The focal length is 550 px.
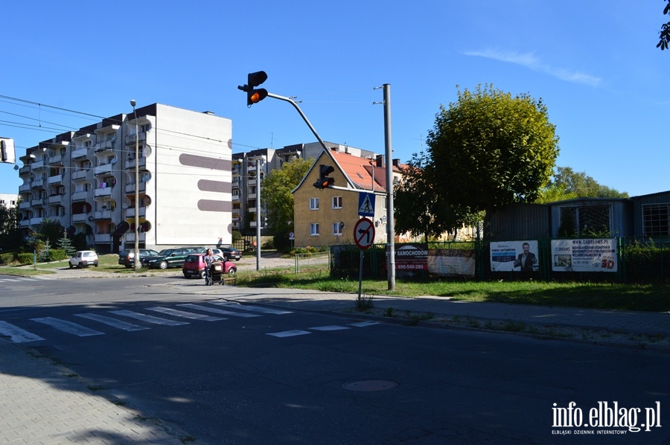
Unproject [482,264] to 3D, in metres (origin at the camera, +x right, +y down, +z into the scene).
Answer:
(5.68, 1.62, 21.06)

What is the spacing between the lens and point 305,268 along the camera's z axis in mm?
33312

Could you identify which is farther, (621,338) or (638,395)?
(621,338)

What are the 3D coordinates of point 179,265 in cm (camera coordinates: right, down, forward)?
(-1288, 354, 4503)

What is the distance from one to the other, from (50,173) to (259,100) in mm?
76296

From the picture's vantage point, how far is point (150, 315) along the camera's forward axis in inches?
577

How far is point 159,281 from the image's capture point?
30812mm

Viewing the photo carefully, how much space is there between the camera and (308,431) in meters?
5.38

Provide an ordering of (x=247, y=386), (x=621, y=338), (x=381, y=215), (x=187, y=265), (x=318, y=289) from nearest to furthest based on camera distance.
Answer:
(x=247, y=386), (x=621, y=338), (x=318, y=289), (x=187, y=265), (x=381, y=215)

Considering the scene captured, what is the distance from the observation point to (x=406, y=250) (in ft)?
74.8

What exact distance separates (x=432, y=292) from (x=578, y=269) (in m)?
5.12

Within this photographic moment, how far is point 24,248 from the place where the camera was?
208 feet

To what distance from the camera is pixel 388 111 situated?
19000 mm

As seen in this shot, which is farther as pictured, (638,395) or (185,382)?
(185,382)

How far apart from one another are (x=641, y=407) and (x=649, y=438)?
95 centimetres

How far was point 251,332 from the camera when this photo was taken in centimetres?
1163

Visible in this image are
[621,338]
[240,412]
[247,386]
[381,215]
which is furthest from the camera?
[381,215]

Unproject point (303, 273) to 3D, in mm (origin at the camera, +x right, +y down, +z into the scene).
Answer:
(-1630, 2627, 28094)

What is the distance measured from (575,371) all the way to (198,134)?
2421 inches

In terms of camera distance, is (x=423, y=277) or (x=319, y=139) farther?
(x=423, y=277)

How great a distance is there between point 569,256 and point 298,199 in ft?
140

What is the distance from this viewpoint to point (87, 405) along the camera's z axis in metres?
6.17

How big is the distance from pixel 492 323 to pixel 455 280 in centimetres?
959
